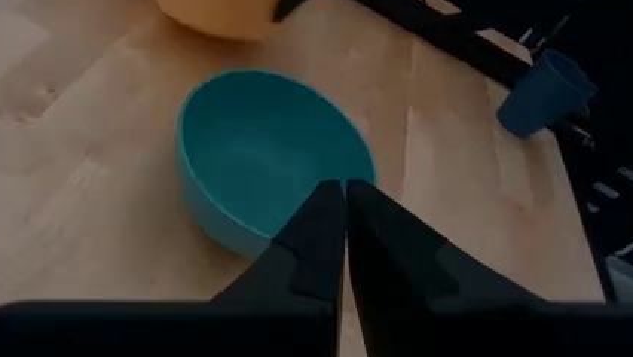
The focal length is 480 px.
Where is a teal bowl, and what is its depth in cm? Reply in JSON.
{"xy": [268, 140], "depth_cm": 39.1}
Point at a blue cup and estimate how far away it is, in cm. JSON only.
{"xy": [554, 89], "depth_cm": 59.2}
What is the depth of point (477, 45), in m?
0.755
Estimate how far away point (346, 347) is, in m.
0.332
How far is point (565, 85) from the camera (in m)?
0.582
